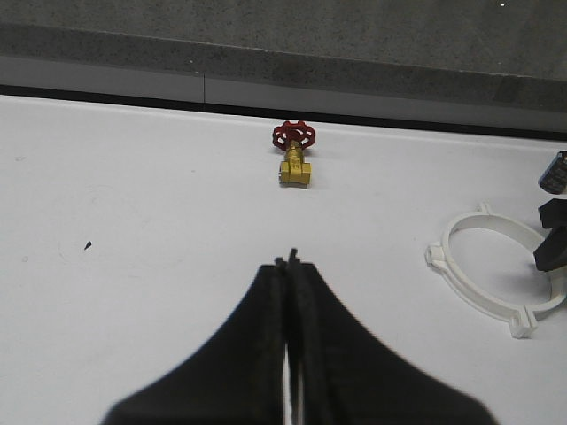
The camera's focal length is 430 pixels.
Report the depth value at point (x=35, y=314).
(A) 54 inches (B) 7 inches (C) 27 inches (D) 14 inches
Answer: (D) 14 inches
Report the depth value at point (x=522, y=372).
(A) 14 inches (B) 45 inches (C) 8 inches (D) 25 inches
Answer: (A) 14 inches
Report the depth value at point (x=516, y=24).
(A) 44 inches (B) 25 inches
Answer: (B) 25 inches
Report the depth value at point (x=409, y=209).
(A) 19 inches (B) 34 inches (C) 11 inches
Answer: (A) 19 inches
Report the depth value at point (x=376, y=368). Report lengths in inches. Roughly is fine.
Answer: 3 inches.
Report the depth value at point (x=314, y=111).
(A) 15 inches (B) 23 inches
Answer: (B) 23 inches
Work out how far point (x=516, y=24) is from point (x=314, y=111).
(A) 25 inches (B) 13 inches
Answer: (B) 13 inches
is the camera less than 1 inch away from point (x=140, y=394)
(A) No (B) Yes
Answer: (A) No
